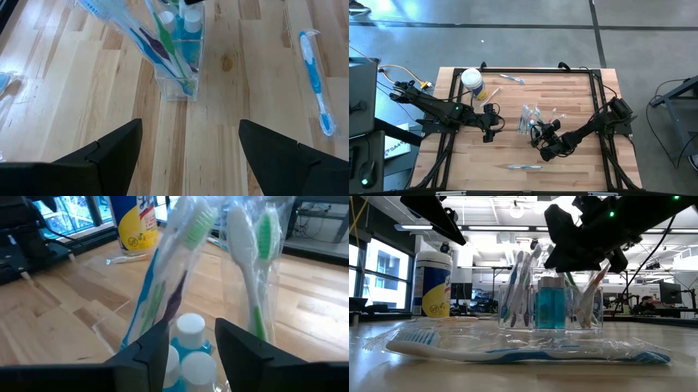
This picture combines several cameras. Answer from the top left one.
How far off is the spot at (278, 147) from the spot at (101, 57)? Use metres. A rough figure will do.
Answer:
0.34 metres
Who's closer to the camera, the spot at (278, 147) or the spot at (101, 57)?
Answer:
the spot at (278, 147)
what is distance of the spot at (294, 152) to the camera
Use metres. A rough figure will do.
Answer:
0.07 metres
